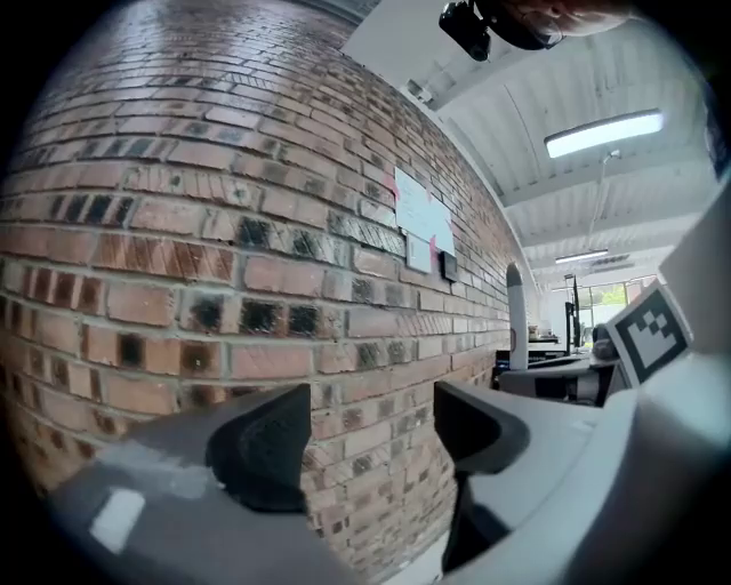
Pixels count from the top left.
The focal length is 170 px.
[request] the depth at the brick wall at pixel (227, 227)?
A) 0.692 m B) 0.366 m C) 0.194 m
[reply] C)
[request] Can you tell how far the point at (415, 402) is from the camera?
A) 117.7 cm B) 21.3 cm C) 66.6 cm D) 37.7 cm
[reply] D)
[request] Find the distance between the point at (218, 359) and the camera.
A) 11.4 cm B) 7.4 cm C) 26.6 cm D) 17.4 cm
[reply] D)
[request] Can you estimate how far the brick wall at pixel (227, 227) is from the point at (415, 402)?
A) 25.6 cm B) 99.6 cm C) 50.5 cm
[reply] C)
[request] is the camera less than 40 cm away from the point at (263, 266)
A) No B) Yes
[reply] B)
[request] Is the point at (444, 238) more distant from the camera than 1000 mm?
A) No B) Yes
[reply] A)
